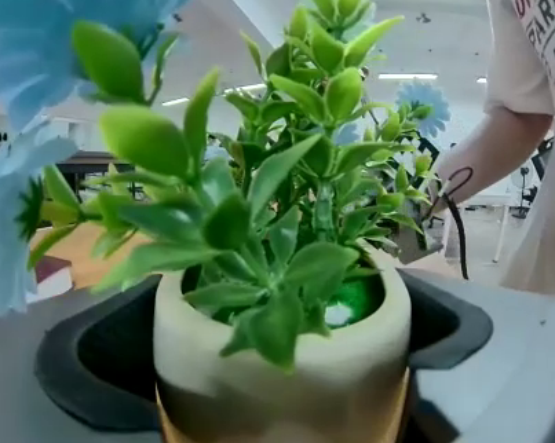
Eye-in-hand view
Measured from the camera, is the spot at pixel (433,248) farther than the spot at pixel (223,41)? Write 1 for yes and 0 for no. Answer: 0
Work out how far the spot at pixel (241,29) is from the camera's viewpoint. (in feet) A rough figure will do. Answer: 4 feet
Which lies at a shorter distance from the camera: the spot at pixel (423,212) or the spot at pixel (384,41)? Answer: the spot at pixel (423,212)
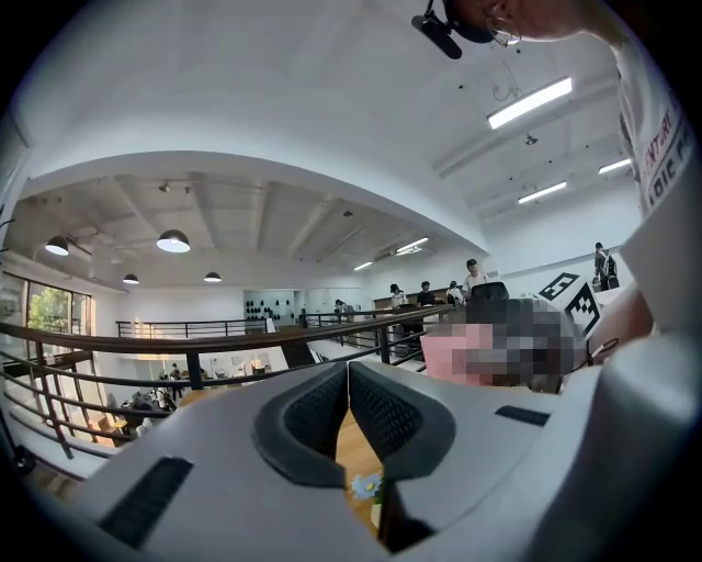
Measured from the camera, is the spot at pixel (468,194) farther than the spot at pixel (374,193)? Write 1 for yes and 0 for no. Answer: 1
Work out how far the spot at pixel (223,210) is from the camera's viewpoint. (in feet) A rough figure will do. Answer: 10 feet
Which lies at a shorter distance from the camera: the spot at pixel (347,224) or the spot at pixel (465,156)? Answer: the spot at pixel (465,156)
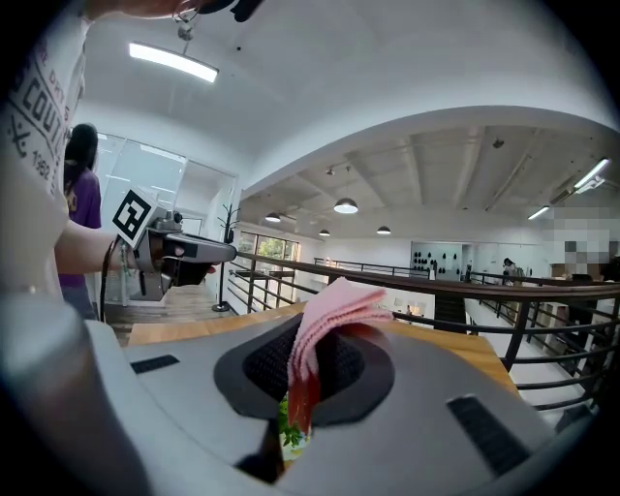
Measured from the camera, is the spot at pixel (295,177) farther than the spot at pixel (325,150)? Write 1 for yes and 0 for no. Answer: 1
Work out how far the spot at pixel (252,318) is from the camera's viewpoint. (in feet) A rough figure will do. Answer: 2 feet
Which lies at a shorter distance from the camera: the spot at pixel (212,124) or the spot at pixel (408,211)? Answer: the spot at pixel (212,124)
